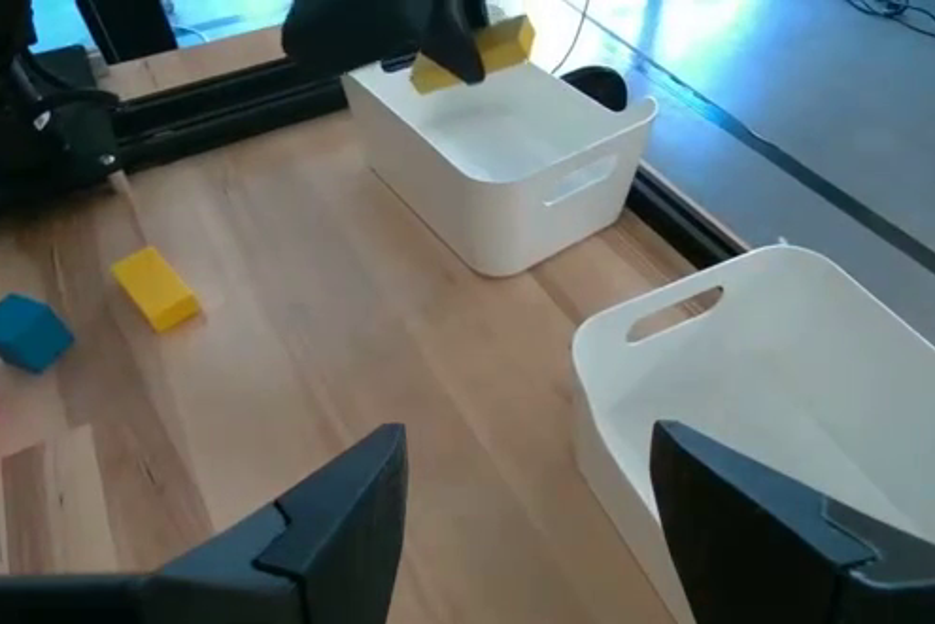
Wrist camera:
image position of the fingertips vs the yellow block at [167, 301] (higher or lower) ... Lower.
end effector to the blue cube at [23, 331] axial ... 22.1 cm.
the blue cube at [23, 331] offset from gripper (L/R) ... Left: 26.5 cm.
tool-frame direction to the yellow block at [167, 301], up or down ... Down.
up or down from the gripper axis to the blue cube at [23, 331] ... Down.
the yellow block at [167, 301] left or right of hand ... Left.
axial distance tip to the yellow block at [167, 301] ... 25.8 cm.
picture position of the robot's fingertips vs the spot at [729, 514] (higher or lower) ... Higher.
